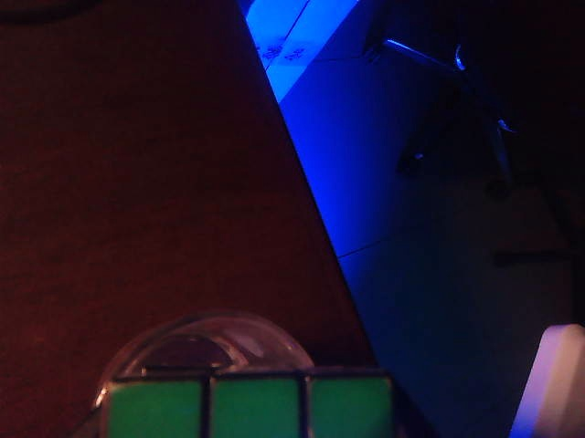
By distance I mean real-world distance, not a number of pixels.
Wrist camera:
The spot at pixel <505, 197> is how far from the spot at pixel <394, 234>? Somewhere around 1.8 feet.
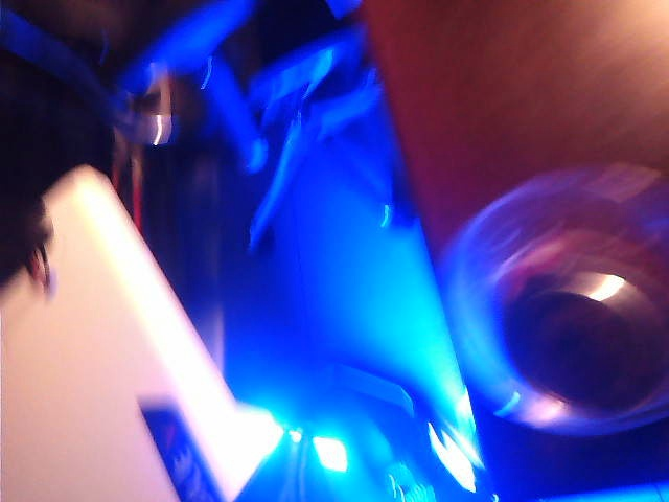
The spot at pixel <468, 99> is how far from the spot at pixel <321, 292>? Somewhere around 1.9 feet.
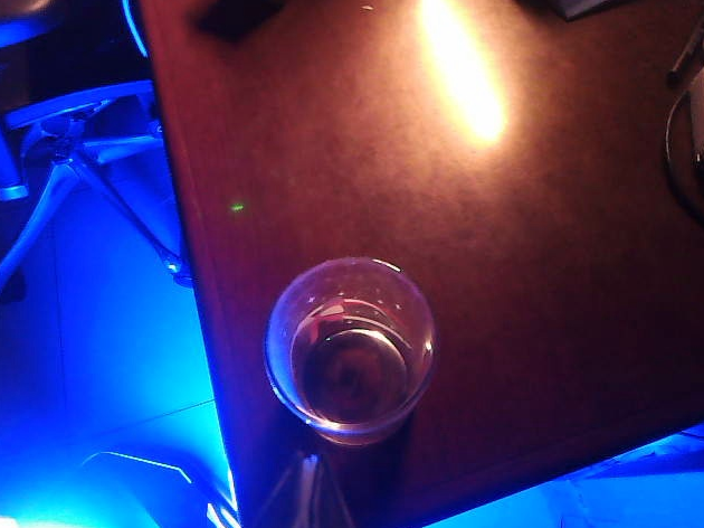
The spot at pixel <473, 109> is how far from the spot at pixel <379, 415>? Somewhere around 0.8 feet.
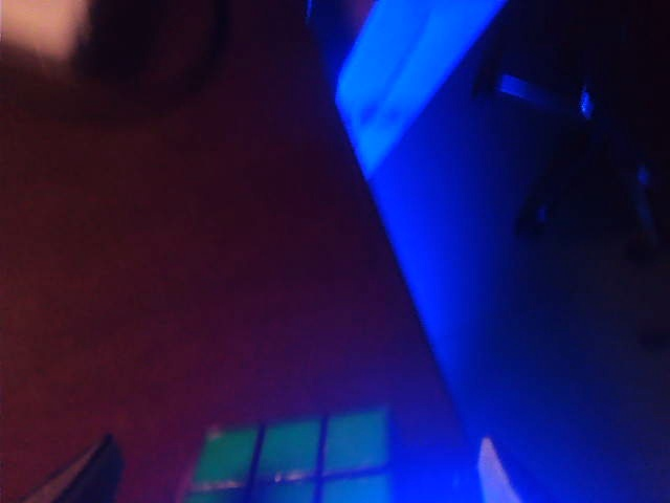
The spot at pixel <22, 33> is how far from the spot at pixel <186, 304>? Somewhere around 0.5 feet.
